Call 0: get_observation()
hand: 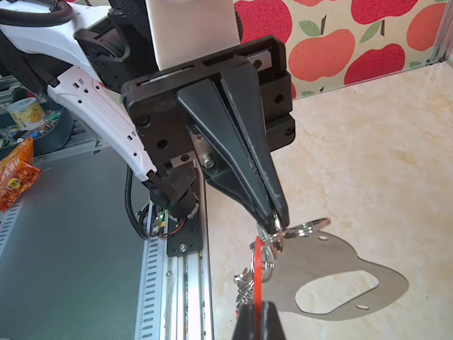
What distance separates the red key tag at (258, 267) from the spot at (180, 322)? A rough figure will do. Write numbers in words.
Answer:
Forty-four centimetres
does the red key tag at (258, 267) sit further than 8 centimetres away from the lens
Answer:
Yes
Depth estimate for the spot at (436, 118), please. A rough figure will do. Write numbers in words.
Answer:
Sixty centimetres
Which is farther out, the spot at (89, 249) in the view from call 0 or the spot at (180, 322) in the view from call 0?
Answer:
The spot at (89, 249) in the view from call 0
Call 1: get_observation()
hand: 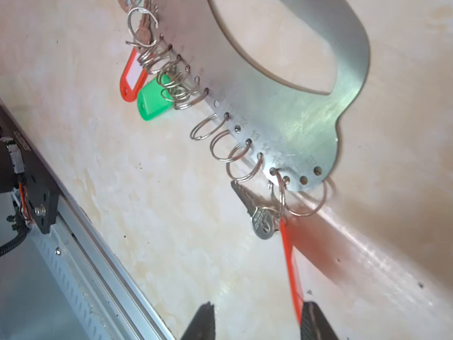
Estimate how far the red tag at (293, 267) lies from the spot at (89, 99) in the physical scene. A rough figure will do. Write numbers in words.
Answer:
Twenty-three centimetres
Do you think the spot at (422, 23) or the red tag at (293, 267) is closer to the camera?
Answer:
The spot at (422, 23)
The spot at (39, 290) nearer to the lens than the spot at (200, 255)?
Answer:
No
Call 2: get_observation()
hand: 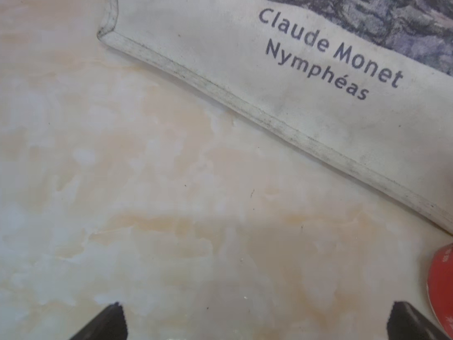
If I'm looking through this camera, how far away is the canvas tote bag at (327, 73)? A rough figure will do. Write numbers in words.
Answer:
Nineteen centimetres
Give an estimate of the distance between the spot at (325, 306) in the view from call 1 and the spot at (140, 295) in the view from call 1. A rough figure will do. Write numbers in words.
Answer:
Eighteen centimetres
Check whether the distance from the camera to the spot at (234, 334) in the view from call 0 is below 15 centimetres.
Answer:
Yes
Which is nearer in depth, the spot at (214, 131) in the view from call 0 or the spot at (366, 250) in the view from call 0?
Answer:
The spot at (214, 131) in the view from call 0
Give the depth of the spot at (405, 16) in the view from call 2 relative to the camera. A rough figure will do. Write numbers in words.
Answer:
Seventeen centimetres
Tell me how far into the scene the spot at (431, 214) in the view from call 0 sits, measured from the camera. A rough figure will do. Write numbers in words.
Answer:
Forty-eight centimetres
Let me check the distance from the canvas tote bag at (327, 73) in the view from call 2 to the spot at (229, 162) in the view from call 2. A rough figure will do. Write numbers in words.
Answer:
Nine centimetres
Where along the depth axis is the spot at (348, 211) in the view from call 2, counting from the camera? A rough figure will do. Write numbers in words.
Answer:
Twenty centimetres
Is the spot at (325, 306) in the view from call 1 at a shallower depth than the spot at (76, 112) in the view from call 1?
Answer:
Yes
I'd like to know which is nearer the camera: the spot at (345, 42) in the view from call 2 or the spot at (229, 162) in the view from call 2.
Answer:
The spot at (345, 42) in the view from call 2
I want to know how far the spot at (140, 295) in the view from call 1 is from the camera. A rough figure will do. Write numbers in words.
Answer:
Twenty-six centimetres
